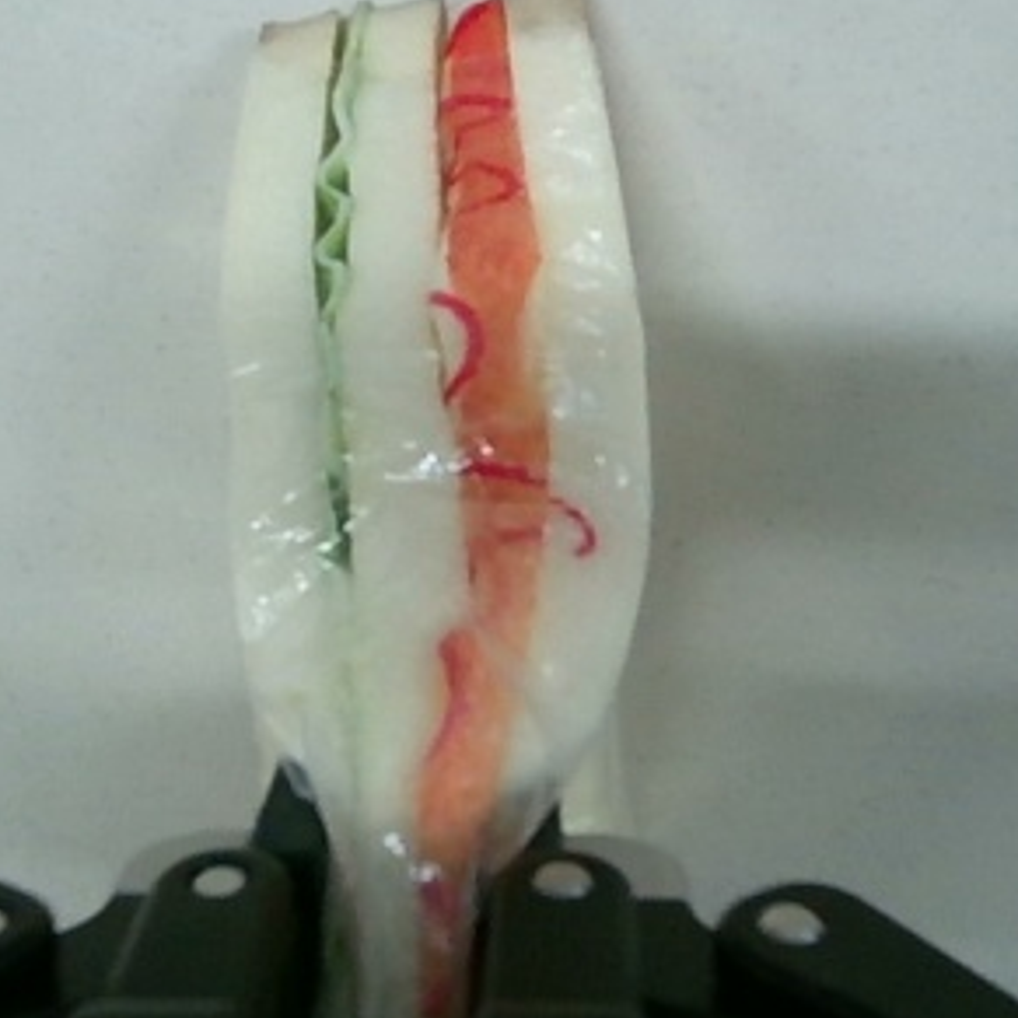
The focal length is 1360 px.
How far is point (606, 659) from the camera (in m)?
0.138
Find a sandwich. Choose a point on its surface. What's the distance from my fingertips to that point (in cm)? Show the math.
Where the fingertips would meet: pixel (433, 774), depth ≈ 16.3 cm
Sandwich: pixel (428, 498), depth ≈ 14.3 cm
Ahead = object depth - fingertip depth = 14.3 - 16.3 = -2.0 cm
Right of the fingertips ≈ 0.1 cm
Down from the fingertips ≈ -3.6 cm
Total distance = sqrt(ahead^2 + right^2 + down^2) = sqrt((-2.0)^2 + 0.1^2 + (-3.6)^2) = 4.1 cm
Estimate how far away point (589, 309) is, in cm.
15.4
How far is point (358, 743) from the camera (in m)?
0.131
